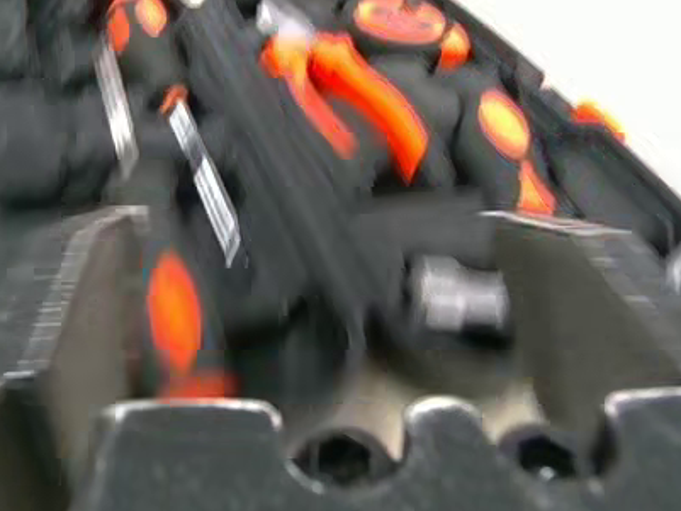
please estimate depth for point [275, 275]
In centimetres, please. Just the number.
20.4
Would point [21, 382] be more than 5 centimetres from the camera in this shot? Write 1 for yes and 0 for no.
1
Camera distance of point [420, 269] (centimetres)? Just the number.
21.1
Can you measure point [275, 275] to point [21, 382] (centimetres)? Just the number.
13.9
